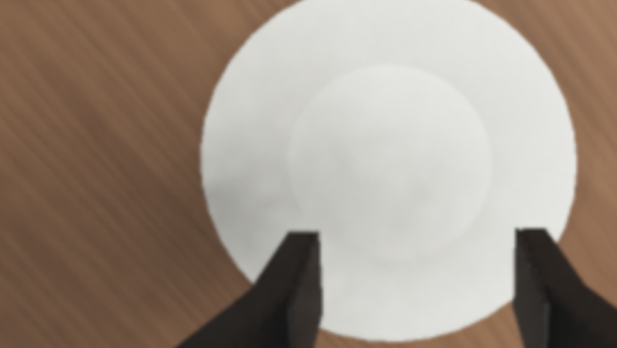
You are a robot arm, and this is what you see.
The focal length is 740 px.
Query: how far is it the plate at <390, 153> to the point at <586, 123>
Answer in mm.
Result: 88
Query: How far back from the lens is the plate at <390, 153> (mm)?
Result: 328
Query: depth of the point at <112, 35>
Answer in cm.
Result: 33.6
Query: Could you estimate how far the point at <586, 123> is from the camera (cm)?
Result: 31.4
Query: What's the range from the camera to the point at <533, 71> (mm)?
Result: 297
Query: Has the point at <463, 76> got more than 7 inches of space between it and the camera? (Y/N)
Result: Y.
